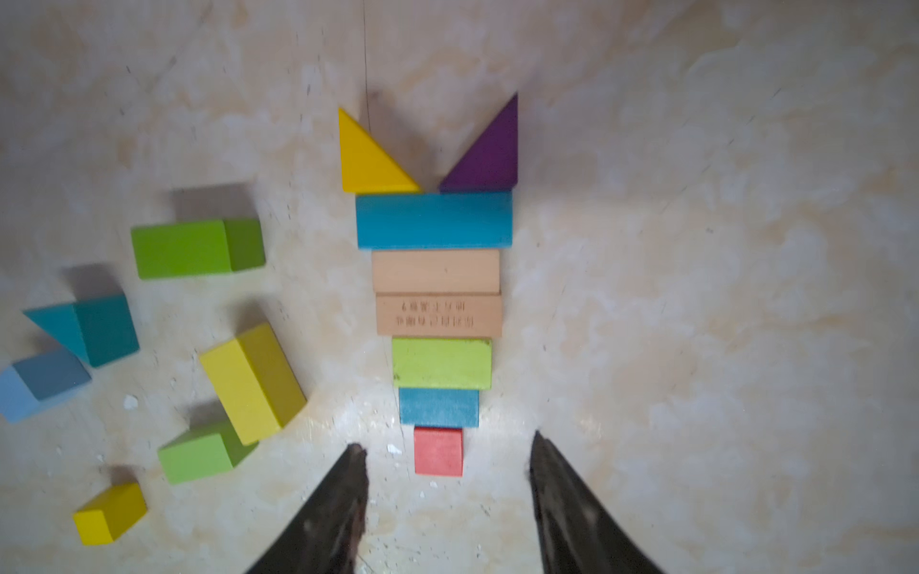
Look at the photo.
How should the jaws travel relative to themselves to get to the blue block located at column 416, row 220, in centimetres?
Left 2.0 cm / up 3.3 cm / forward 11.5 cm.
hmm, the teal block located at column 91, row 325... left of my hand or right?
Left.
Are the gripper fingertips closer than 7.6 cm to the red cube located at column 438, row 443? Write 1 for yes and 0 for no.
0
Operator check: the green block located at column 432, row 363 left or right of TCP?
Left.
